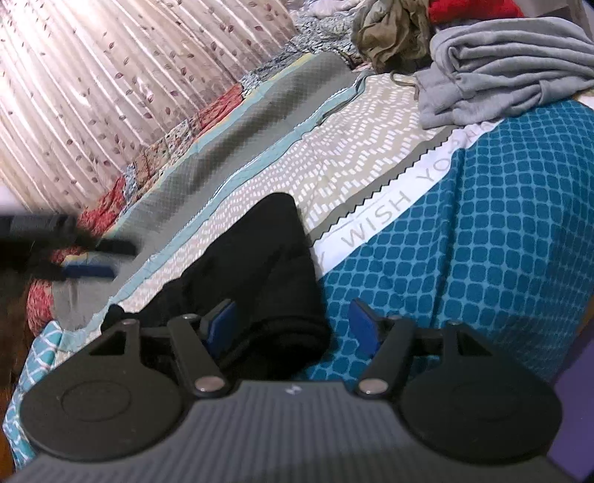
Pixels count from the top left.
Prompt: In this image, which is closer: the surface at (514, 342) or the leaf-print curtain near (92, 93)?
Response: The surface at (514, 342).

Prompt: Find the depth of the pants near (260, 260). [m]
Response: 0.234 meters.

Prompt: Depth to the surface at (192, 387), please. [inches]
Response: 2.1 inches.

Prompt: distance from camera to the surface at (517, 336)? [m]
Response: 0.104 meters.

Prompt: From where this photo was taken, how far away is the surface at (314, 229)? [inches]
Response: 10.4 inches.

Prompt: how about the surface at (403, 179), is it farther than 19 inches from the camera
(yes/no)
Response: No.

